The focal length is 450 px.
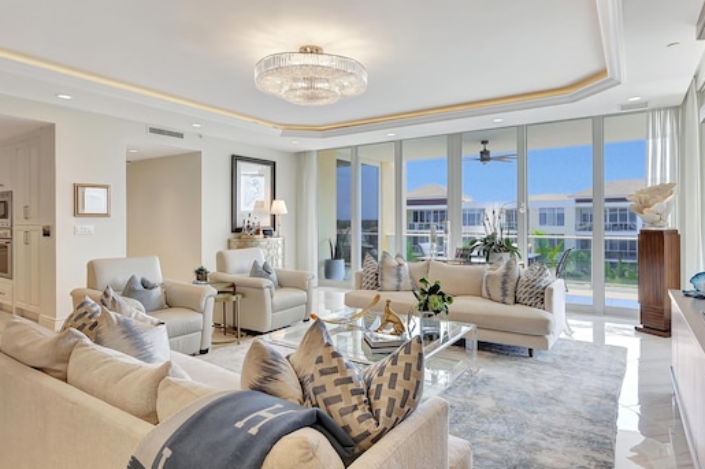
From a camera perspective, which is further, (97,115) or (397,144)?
(397,144)

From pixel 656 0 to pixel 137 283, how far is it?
4.40 metres

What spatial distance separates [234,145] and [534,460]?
635 cm

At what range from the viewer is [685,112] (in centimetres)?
483

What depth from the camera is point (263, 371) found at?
1.33 metres

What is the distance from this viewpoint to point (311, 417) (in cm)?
112

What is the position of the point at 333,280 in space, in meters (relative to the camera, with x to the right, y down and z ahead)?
(-0.35, 0.87, 8.41)

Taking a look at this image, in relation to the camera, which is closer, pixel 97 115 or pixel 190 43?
pixel 190 43

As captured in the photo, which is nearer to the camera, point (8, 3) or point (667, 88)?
point (8, 3)

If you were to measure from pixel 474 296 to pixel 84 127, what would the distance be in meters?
4.84

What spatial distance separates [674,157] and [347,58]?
4.08m

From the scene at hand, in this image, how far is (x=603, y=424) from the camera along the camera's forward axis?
2622 mm

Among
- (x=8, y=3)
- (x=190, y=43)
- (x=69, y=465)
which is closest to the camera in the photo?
(x=69, y=465)

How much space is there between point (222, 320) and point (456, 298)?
8.35 ft

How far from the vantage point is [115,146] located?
18.5 feet

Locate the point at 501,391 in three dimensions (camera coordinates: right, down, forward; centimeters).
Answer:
(106, 112, 314)

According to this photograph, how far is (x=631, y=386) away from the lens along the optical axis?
3231mm

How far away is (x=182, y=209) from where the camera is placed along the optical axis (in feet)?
23.6

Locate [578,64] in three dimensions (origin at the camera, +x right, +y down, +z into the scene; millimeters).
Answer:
(2135, -1601, 4217)

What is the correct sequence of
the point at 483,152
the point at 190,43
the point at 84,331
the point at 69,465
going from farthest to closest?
the point at 483,152 > the point at 190,43 > the point at 84,331 > the point at 69,465

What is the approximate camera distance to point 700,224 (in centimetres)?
436

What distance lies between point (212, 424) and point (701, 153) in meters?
5.03

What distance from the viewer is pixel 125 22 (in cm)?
337
